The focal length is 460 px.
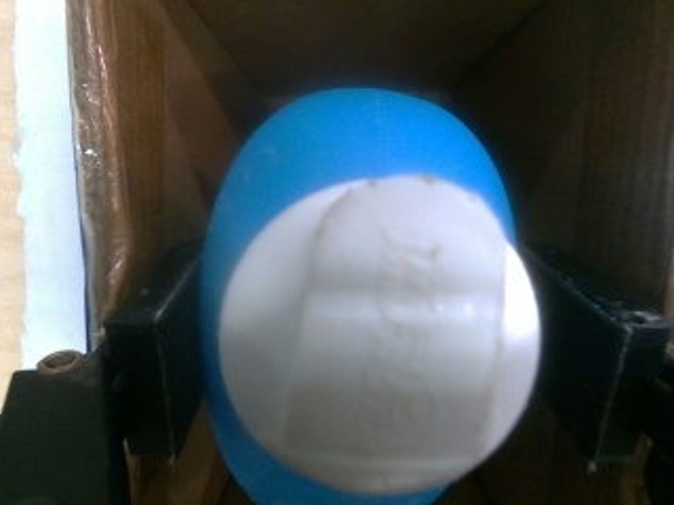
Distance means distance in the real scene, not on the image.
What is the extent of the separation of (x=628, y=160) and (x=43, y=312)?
0.272 meters

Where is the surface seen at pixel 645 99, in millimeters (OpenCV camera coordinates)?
(55, -27, 83)

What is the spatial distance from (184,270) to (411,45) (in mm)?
116

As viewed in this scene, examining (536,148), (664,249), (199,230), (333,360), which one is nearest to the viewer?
(333,360)

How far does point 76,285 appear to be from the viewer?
9.51 inches

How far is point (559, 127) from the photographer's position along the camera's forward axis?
4.47 inches

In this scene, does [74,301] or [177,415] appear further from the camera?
[74,301]

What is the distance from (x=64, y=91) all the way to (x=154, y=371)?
0.228 metres

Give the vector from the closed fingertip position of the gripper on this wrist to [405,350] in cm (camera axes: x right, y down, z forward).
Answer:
(0.4, 0.5, -5.5)

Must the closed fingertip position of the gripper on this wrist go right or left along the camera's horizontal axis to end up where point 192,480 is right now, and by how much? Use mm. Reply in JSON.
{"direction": "left", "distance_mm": 37}

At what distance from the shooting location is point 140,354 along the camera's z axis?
64 millimetres

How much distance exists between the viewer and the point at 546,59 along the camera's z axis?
12.0 centimetres

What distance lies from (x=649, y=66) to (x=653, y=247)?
0.032 metres

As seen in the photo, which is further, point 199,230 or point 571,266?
point 199,230

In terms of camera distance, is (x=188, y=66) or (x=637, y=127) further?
(x=188, y=66)

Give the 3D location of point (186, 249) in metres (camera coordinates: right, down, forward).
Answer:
(-0.029, -0.001, 0.086)

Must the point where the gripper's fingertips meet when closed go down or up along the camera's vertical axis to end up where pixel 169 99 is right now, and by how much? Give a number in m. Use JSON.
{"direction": "up", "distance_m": 0.041}

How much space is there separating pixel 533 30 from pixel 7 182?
27.6cm

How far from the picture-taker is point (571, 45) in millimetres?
108

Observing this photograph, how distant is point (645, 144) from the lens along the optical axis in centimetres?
8.3

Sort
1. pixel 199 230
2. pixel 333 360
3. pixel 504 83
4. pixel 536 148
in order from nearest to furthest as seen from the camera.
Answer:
pixel 333 360
pixel 199 230
pixel 536 148
pixel 504 83

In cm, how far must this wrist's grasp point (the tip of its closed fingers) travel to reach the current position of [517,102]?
7.6

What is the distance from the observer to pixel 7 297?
10.27 inches

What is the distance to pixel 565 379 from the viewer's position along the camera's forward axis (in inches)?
3.05

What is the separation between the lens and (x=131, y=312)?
0.210 ft

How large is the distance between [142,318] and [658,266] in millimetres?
83

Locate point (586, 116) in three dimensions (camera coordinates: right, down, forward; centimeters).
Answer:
(5.4, -3.0, 10.2)
